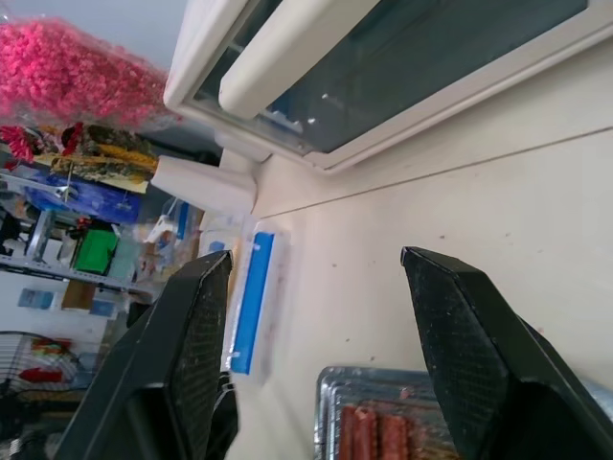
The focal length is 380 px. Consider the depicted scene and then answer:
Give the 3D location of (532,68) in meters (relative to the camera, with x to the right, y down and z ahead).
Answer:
(0.132, -0.092, 0.213)

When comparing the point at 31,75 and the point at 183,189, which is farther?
the point at 183,189

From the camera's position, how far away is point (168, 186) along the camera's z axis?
1.670ft

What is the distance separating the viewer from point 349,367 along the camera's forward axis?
0.972 ft

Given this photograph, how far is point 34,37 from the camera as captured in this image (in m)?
0.32

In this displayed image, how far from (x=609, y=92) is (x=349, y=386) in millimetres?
253

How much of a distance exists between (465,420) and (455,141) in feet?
0.86

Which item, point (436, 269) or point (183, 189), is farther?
point (183, 189)

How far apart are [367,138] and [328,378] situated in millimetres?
202

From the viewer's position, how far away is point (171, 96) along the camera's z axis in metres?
0.28

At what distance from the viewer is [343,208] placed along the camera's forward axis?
0.40 metres

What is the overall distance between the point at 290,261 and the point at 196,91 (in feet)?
0.74

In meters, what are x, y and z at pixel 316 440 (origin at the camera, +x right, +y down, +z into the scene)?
(0.013, 0.167, 0.299)

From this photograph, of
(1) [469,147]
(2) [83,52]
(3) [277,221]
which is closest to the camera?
(1) [469,147]

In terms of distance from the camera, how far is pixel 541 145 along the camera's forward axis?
235 millimetres

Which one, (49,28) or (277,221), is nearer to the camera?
(49,28)

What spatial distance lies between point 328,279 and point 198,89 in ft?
0.70

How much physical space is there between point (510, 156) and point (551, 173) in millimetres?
31

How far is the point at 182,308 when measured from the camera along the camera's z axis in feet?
0.23

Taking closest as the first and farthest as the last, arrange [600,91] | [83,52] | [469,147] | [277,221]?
[600,91] < [469,147] < [83,52] < [277,221]

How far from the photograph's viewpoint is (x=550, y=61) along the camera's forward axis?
205 millimetres

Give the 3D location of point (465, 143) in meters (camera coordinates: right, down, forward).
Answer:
(0.125, -0.066, 0.287)

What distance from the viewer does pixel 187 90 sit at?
27.9cm
